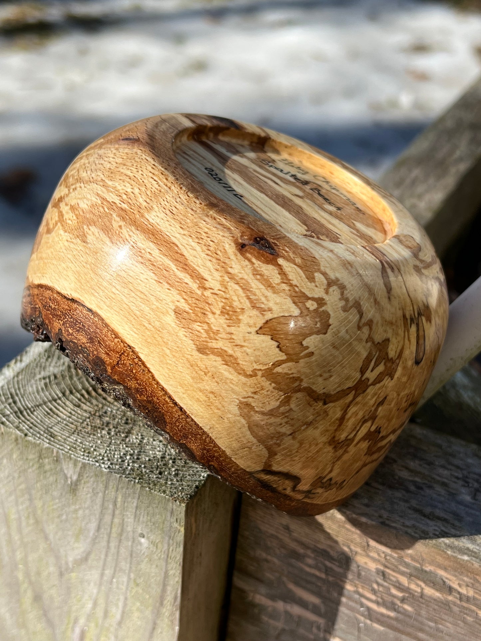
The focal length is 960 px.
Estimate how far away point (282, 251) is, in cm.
30.4
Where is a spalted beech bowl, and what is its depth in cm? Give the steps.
Position in the image: (243, 300)
Edges: (63, 178), (406, 415)
Size in pixels = sqrt((406 - 63)^2 + (415 - 178)^2) = 417 px
Physical size: about 13.5 cm
Distance from the camera = focal length * physical size / size in pixels = 960 * 13.5 / 417 = 31.1 cm
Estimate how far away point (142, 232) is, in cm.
30.3
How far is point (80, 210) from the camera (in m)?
0.318
